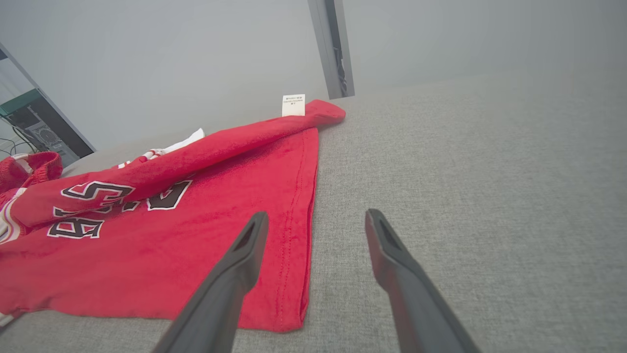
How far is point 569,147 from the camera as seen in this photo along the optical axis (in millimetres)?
169

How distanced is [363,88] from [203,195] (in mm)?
515

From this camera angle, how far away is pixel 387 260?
0.261ft

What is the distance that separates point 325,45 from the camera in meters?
0.570

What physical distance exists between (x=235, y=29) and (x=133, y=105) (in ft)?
1.370

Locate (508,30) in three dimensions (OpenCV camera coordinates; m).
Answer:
(0.406, -0.300, 0.481)

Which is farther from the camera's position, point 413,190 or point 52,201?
point 52,201

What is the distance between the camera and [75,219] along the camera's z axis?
0.793 ft

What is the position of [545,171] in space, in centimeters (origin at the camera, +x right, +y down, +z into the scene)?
(15.9, -0.2, 15.9)

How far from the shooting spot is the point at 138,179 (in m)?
0.226

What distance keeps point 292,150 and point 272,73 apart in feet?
1.471

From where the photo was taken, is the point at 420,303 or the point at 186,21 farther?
the point at 186,21

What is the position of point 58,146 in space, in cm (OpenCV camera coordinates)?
(-117.4, -13.4, 106.4)

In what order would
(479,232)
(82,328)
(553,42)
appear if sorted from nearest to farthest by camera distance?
1. (479,232)
2. (82,328)
3. (553,42)

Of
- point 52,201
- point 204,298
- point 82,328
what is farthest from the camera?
point 52,201

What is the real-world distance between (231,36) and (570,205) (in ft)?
2.166

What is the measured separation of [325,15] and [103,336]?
0.625m

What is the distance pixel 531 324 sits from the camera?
0.101 metres

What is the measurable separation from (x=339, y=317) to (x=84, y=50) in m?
0.901

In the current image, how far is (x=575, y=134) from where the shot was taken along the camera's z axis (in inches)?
6.97

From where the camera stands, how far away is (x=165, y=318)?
15.0cm

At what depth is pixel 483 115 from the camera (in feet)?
0.744
